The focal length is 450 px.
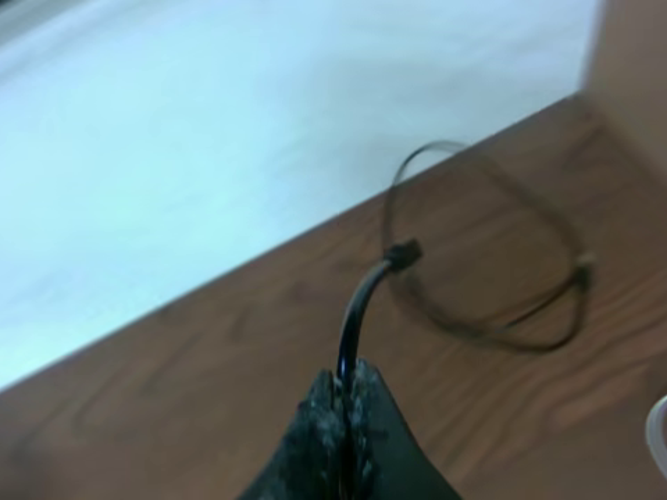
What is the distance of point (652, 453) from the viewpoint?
41.2cm

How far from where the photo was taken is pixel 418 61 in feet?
1.568

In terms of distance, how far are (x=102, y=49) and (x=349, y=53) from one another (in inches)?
8.61

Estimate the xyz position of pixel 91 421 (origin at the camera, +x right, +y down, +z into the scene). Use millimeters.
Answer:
(-316, 224, 587)

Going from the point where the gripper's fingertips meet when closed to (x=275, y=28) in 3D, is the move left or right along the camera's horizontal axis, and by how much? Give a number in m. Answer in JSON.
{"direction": "left", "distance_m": 0.050}

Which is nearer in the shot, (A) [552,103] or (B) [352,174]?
(B) [352,174]

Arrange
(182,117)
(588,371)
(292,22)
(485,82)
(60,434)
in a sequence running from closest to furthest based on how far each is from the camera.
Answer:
(292,22) → (182,117) → (588,371) → (485,82) → (60,434)

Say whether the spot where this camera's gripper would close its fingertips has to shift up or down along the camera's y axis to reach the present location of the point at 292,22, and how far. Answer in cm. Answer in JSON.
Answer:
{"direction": "up", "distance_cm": 23.3}

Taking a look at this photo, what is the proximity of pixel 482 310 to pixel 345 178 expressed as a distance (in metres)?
0.233

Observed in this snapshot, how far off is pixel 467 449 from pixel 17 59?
1.715 ft

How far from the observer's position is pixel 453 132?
0.588 meters

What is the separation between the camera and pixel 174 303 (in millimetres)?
638

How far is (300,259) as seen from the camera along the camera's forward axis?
61.7 centimetres

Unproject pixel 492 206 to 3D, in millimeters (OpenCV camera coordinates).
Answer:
(203, -56, 575)

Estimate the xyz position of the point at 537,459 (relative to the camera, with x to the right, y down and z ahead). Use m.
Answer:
(0.197, 0.202, 0.434)

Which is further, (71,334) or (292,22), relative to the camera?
(71,334)

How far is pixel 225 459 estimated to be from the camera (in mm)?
517

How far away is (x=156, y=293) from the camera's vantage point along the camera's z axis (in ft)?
2.016

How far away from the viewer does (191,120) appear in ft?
1.408

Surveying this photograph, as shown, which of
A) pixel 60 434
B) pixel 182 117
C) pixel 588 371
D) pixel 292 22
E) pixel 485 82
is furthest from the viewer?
pixel 60 434

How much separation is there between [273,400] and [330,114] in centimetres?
33.5

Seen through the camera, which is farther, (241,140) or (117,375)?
(117,375)

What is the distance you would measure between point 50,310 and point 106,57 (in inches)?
13.83

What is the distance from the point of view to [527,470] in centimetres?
43.2

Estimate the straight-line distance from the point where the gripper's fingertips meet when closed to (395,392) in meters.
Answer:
0.429

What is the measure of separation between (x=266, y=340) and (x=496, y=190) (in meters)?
0.354

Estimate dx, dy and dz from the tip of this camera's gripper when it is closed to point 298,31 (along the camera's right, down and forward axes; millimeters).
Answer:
(-32, -230, 306)
